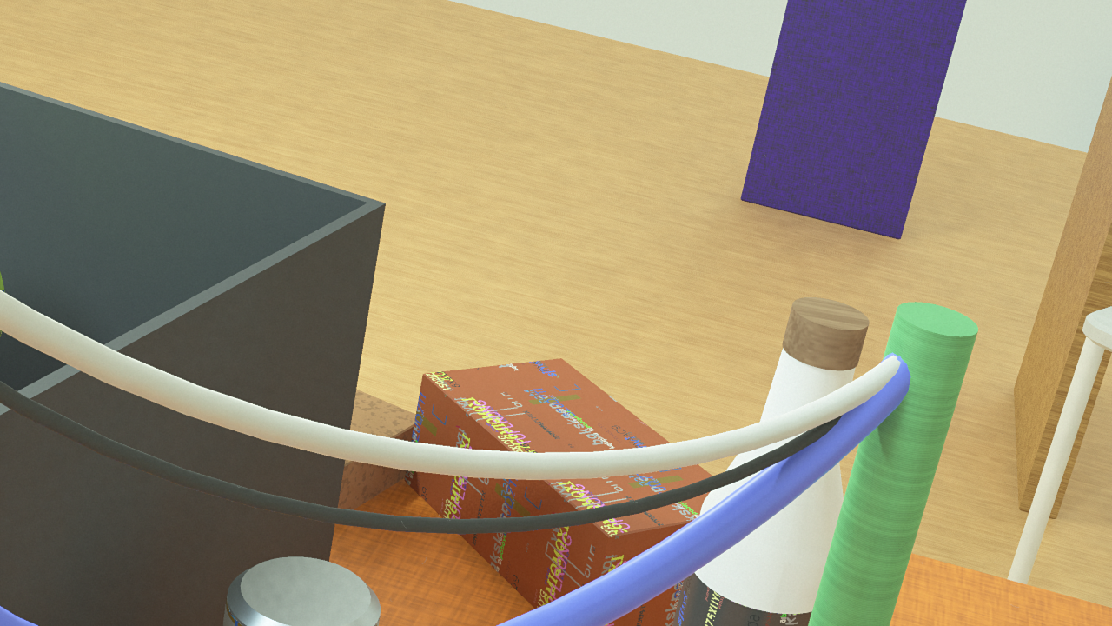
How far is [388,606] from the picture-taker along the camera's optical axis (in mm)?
867

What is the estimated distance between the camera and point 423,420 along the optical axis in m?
0.962

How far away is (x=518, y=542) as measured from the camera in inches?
35.26

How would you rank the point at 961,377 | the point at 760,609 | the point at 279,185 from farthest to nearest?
the point at 279,185 > the point at 760,609 > the point at 961,377

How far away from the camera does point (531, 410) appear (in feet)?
3.086

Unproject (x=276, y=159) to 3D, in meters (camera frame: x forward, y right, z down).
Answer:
(3.799, -0.592, -0.325)

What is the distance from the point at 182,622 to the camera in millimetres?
676

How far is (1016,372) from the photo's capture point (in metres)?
3.459

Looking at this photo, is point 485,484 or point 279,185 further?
point 485,484

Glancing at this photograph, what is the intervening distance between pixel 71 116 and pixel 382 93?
11.981ft

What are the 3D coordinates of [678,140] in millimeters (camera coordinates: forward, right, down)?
(4494, 306, -432)

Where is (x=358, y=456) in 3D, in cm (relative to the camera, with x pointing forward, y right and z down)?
(37.2, -4.1, 3.0)

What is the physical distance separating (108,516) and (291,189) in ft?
0.643

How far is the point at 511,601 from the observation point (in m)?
0.892

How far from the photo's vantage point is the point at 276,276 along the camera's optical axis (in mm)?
661

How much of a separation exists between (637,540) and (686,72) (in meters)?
4.390

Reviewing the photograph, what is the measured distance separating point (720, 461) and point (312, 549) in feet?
6.953

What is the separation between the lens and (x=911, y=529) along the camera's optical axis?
18.48 inches

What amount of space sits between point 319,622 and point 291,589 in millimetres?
21

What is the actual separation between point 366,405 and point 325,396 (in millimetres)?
245

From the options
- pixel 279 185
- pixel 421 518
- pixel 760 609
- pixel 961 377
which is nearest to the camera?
pixel 421 518

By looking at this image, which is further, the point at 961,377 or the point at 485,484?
the point at 485,484
